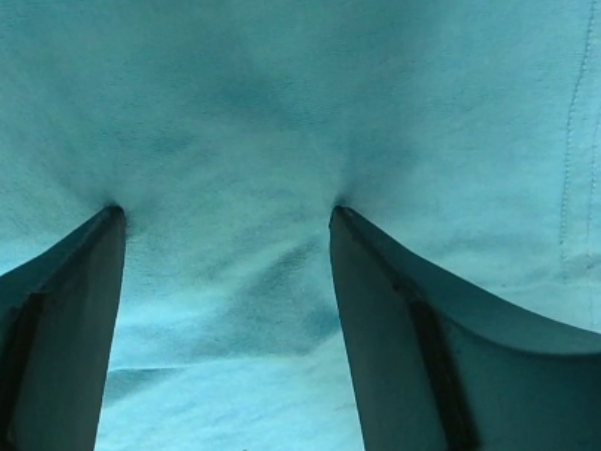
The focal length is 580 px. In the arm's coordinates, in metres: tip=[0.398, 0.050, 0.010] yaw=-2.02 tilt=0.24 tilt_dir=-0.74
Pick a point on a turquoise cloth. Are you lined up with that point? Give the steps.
Turquoise cloth: pixel (412, 25)
Spot straight below the gripper: (225, 222)
Error right in the image ≈ 0.038 m
Error up in the image ≈ 0.054 m
Image right, in the arm's axes = (cos(yaw), sin(yaw)) = (cos(-2.02), sin(-2.02)) = (-0.434, -0.901)
Image up, in the arm's axes = (-sin(yaw), cos(yaw)) = (0.901, -0.434)
Move = error right × image right + error up × image up = 0.038 × (-0.434, -0.901) + 0.054 × (0.901, -0.434) = (0.032, -0.058) m
Goal = tip + move = (0.398, 0.050) + (0.032, -0.058) = (0.430, -0.008) m
Distance to move = √(0.032² + (-0.058)²) = 0.066 m
Lined up (within 0.02 m)? 0.066 ≥ 0.02, so no
